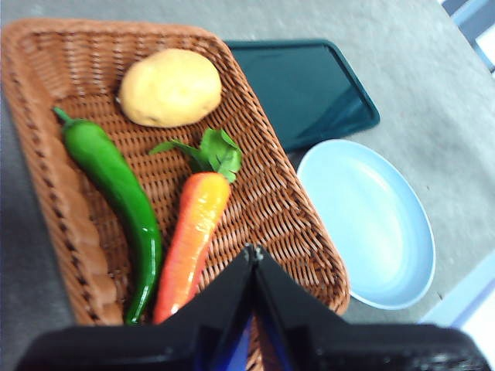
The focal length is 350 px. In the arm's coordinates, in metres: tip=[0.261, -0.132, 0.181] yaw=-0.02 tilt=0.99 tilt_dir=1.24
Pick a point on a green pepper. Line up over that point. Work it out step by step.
Green pepper: pixel (120, 194)
Where the gripper would land: (154, 333)
Gap right in the picture ≈ -0.048 m
Gap up in the picture ≈ 0.086 m
Picture right, in the arm's axes = (cos(yaw), sin(yaw)) = (cos(-0.02), sin(-0.02)) = (1.000, -0.020)
Picture up, in the arm's axes = (-sin(yaw), cos(yaw)) = (0.020, 1.000)
Move = gap right · picture right + gap up · picture up = -0.048 · (1.000, -0.020) + 0.086 · (0.020, 1.000) = (-0.046, 0.087) m
New position = tip + move = (0.261, -0.132) + (-0.046, 0.087) = (0.215, -0.045) m
Distance to move = √((-0.046)² + 0.087²) = 0.098 m
Lined up to begin with (within 0.02 m)? 0.098 ≥ 0.02, so no
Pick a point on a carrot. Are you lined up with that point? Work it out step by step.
Carrot: pixel (194, 236)
Where the gripper would land: (154, 333)
Gap right in the picture ≈ 0.010 m
Gap up in the picture ≈ 0.062 m
Picture right, in the arm's axes = (cos(yaw), sin(yaw)) = (cos(-0.02), sin(-0.02)) = (1.000, -0.020)
Picture up, in the arm's axes = (-sin(yaw), cos(yaw)) = (0.020, 1.000)
Move = gap right · picture right + gap up · picture up = 0.010 · (1.000, -0.020) + 0.062 · (0.020, 1.000) = (0.011, 0.062) m
New position = tip + move = (0.261, -0.132) + (0.011, 0.062) = (0.272, -0.070) m
Distance to move = √(0.011² + 0.062²) = 0.063 m
Lined up (within 0.02 m)? 0.063 ≥ 0.02, so no
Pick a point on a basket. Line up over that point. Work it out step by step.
Basket: pixel (286, 209)
Where the gripper would land: (154, 333)
Gap right in the picture ≈ 0.092 m
Gap up in the picture ≈ 0.103 m
Picture right, in the arm's axes = (cos(yaw), sin(yaw)) = (cos(-0.02), sin(-0.02)) = (1.000, -0.020)
Picture up, in the arm's axes = (-sin(yaw), cos(yaw)) = (0.020, 1.000)
Move = gap right · picture right + gap up · picture up = 0.092 · (1.000, -0.020) + 0.103 · (0.020, 1.000) = (0.094, 0.101) m
New position = tip + move = (0.261, -0.132) + (0.094, 0.101) = (0.355, -0.031) m
Distance to move = √(0.094² + 0.101²) = 0.138 m
Lined up to begin with (within 0.02 m)? 0.138 ≥ 0.02, so no
